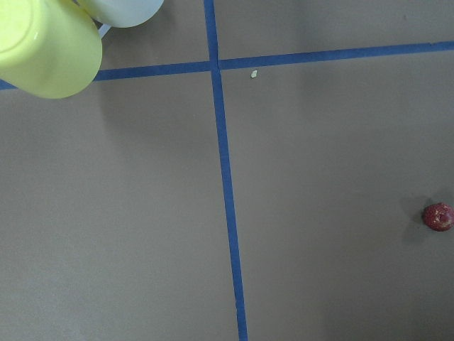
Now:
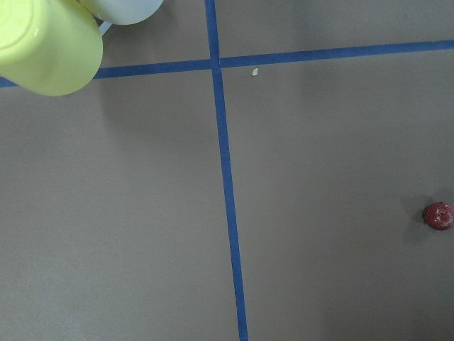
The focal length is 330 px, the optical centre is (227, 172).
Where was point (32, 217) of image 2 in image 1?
[32, 218]
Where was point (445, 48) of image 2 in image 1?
[444, 49]
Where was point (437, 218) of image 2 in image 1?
[436, 219]
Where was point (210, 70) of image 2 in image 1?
[209, 72]
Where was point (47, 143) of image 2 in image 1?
[46, 145]
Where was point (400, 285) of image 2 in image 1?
[400, 286]
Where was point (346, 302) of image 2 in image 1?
[346, 303]
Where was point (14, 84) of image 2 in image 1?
[13, 87]
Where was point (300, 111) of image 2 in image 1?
[299, 112]
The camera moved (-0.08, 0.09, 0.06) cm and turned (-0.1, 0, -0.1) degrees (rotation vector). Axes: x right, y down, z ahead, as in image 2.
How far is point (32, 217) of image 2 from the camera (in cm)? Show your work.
Same point in image 1: (32, 218)
Lens distortion: small
Without the rotation = (32, 218) rotated by (0.1, 0, 0.1) degrees = (32, 217)
Disparity in x = 32 - 32 = 0 px, too small to triangulate
Depth by eye ≈ 33.7 cm
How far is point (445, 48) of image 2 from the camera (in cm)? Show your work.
Same point in image 1: (444, 49)
Lens distortion: small
Without the rotation = (444, 49) rotated by (0.1, 0, 0.1) degrees = (444, 49)
Disparity in x = 444 - 445 = -1 px, too small to triangulate
Depth by eye ≈ 35.5 cm
